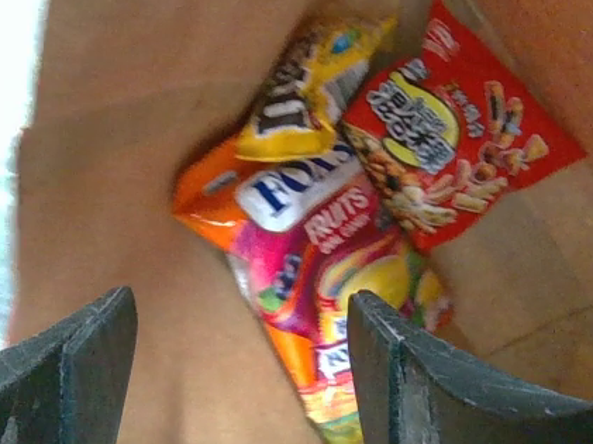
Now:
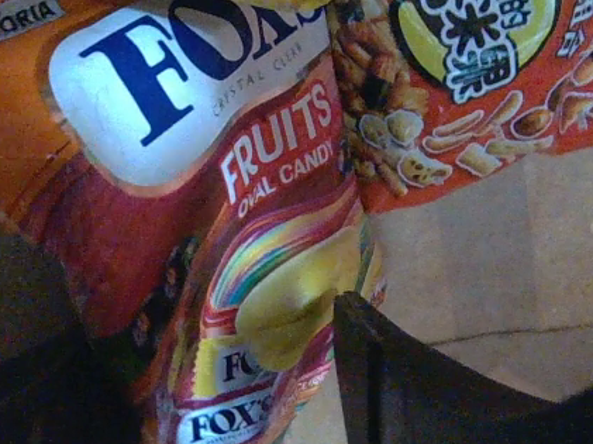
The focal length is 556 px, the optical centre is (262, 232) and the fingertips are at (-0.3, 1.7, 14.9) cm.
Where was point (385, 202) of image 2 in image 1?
[425, 240]
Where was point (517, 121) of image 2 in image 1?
[475, 175]
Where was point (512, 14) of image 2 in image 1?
[437, 127]
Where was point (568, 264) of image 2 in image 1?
[587, 252]
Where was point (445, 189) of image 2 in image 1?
[462, 224]
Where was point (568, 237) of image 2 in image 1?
[576, 235]
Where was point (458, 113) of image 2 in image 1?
[435, 179]
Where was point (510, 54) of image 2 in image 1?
[445, 144]
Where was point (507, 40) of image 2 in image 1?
[440, 138]
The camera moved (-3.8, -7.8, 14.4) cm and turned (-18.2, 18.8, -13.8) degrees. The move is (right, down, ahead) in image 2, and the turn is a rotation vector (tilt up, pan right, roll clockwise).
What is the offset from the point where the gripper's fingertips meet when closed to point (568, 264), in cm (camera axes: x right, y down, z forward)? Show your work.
Same point in image 1: (587, 252)
Lens distortion: small
Without the rotation = (587, 252) rotated by (18.2, -18.8, 13.8) degrees = (387, 130)
Shift in x = 387 − 568 = -181 px
Pixels from centre = 387 − 262 = 125 px
Depth = (focal length × move right − pixels from centre × move ahead) ÷ shift = (556 × (-3.8) − 125 × 14.4) ÷ (-181) = (-2112.8 − 1800) ÷ (-181) = -3912.8 ÷ (-181) = 21.6 cm
Right of the camera = (x − centre x) × depth ÷ focal length = (568 − 262) × 21.6 ÷ 556 = 11.9 cm
Down from the camera = (y − centre y) × depth ÷ focal length = (264 − 232) × 21.6 ÷ 556 = 1.2 cm
From the fingertips = (right, down, depth) − fingertips = (11.9, 1.2, 21.6) − (-0.3, 1.7, 14.9) = (12.2, -0.5, 6.7) cm
Would closing now pinch that exact spot? no
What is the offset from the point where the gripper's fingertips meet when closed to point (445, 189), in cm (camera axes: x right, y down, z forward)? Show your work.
Same point in image 1: (462, 224)
Lens distortion: small
Without the rotation = (462, 224) rotated by (18.2, -18.8, 13.8) degrees = (294, 73)
Shift in x = 294 − 445 = -151 px
Pixels from centre = 294 − 262 = 32 px
Depth = (focal length × move right − pixels from centre × move ahead) ÷ shift = (556 × (-3.8) − 32 × 14.4) ÷ (-151) = (-2112.8 − 460.8) ÷ (-151) = -2573.6 ÷ (-151) = 17.0 cm
Right of the camera = (x − centre x) × depth ÷ focal length = (445 − 262) × 17.0 ÷ 556 = 5.6 cm
Down from the camera = (y − centre y) × depth ÷ focal length = (189 − 232) × 17.0 ÷ 556 = -1.3 cm
From the fingertips = (right, down, depth) − fingertips = (5.6, -1.3, 17.0) − (-0.3, 1.7, 14.9) = (5.9, -3.0, 2.1) cm
Would closing now pinch that exact spot? no
